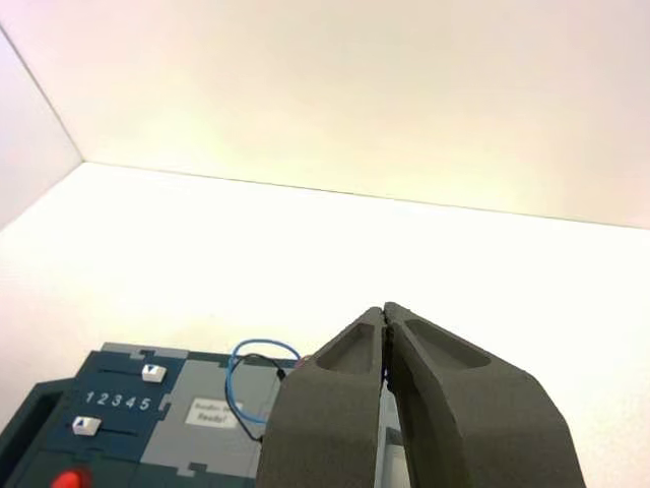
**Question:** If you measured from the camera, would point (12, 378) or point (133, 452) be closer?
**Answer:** Closer: point (133, 452)

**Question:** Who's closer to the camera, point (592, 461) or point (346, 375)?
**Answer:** I'd say point (346, 375).

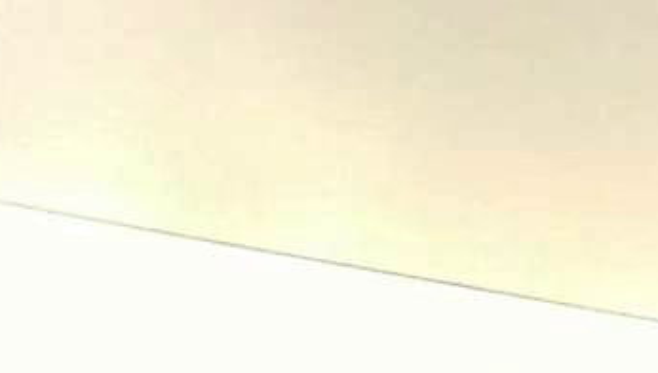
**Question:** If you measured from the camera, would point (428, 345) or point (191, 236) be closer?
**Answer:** Closer: point (428, 345)

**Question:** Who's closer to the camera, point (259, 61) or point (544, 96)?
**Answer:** I'd say point (544, 96).

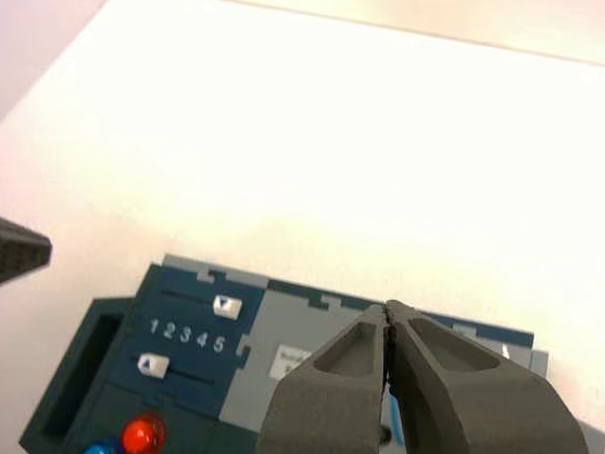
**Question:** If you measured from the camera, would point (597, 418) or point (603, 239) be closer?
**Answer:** Closer: point (597, 418)

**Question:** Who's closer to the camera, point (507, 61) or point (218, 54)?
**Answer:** I'd say point (507, 61).

